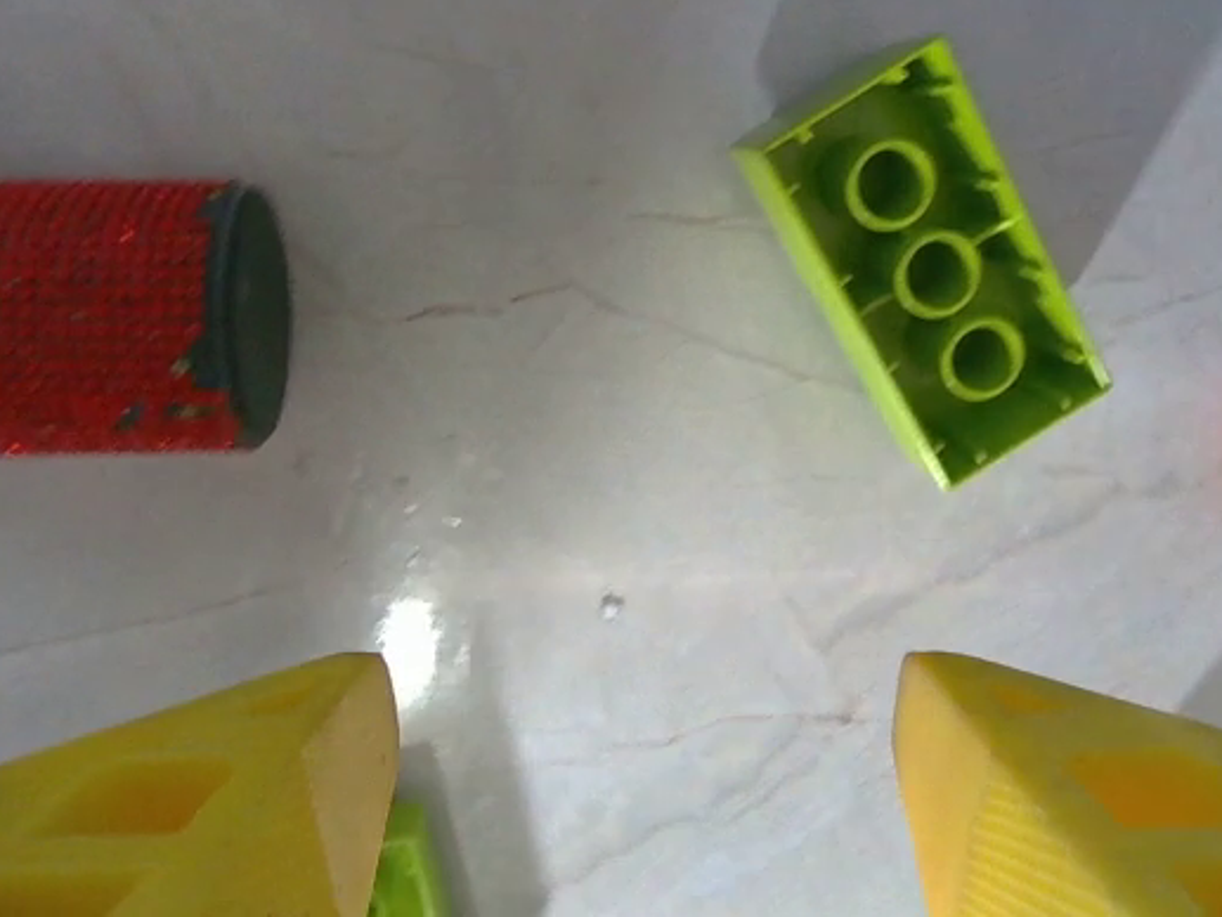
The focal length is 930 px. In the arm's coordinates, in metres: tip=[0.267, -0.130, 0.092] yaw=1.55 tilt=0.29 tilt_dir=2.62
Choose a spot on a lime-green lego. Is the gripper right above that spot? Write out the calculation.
Lime-green lego: pixel (925, 261)
Spot straight below the gripper: (580, 470)
Gap right in the picture ≈ 0.053 m
Gap up in the picture ≈ 0.037 m
Picture right, in the arm's axes = (cos(yaw), sin(yaw)) = (cos(1.55), sin(1.55)) = (0.021, 1.000)
Picture up, in the arm's axes = (-sin(yaw), cos(yaw)) = (-1.000, 0.021)
Move = gap right × picture right + gap up × picture up = 0.053 × (0.021, 1.000) + 0.037 × (-1.000, 0.021) = (-0.036, 0.054) m
Target = tip + move = (0.267, -0.130) + (-0.036, 0.054) = (0.231, -0.076) m
Distance to move = √((-0.036)² + 0.054²) = 0.065 m
Lined up (within 0.02 m)? 0.065 ≥ 0.02, so no
